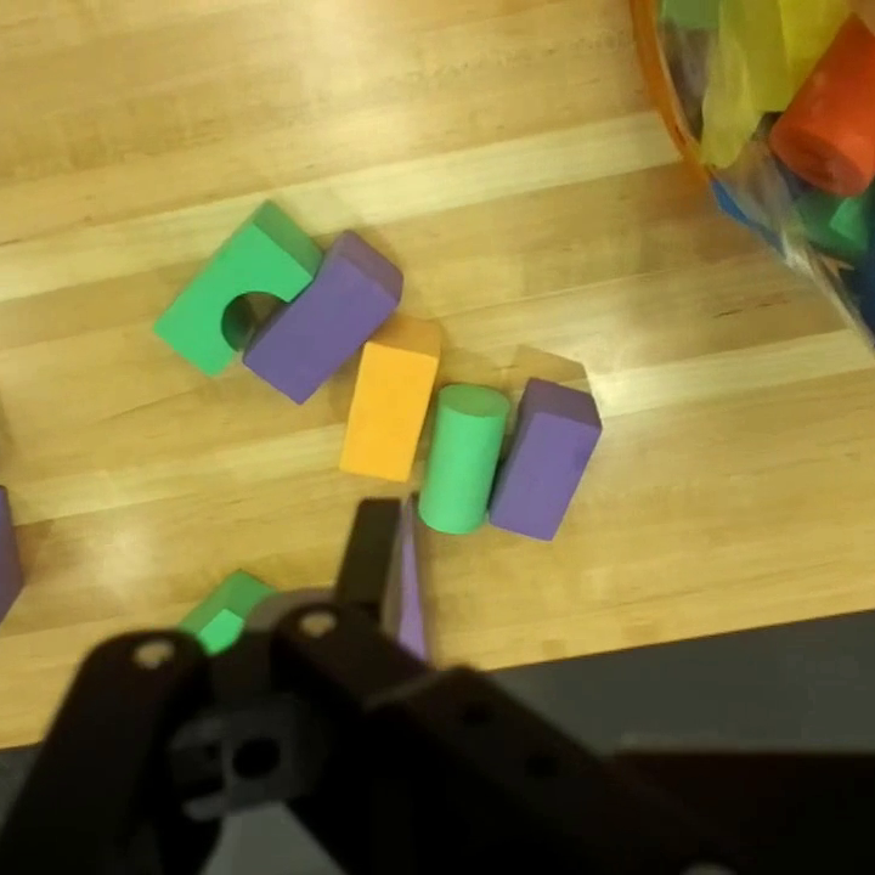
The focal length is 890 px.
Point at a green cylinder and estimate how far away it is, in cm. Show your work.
Position in the image: (462, 459)
Opposite edges: (449, 533), (477, 384)
Apparent span = √((477 - 449)² + (533 - 384)²) = 152 px
Actual span ≈ 8.1 cm
Depth = focal length · actual span / apparent span = 890 · 8.1 / 152 = 47.4 cm
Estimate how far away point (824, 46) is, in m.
0.298
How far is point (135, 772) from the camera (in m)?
0.087
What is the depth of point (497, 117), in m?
0.420
